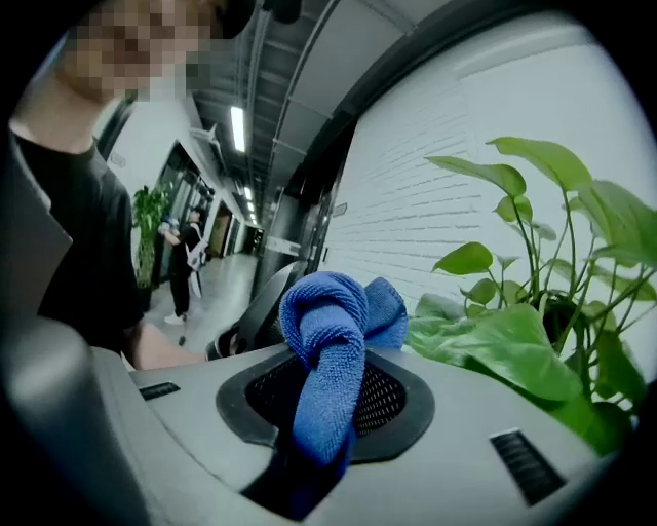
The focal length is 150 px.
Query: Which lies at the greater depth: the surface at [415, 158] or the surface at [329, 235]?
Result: the surface at [329, 235]
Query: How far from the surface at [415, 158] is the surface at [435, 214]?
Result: 0.44 meters
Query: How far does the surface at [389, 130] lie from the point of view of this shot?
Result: 1.06 meters
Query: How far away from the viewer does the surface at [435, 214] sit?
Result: 0.63 meters
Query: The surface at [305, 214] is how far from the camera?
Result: 3.57 meters
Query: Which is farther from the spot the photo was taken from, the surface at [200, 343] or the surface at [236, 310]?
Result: the surface at [236, 310]
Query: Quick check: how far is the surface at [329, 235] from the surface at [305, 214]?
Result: 2.16 meters
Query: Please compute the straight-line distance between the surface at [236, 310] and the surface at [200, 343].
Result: 1.18 meters
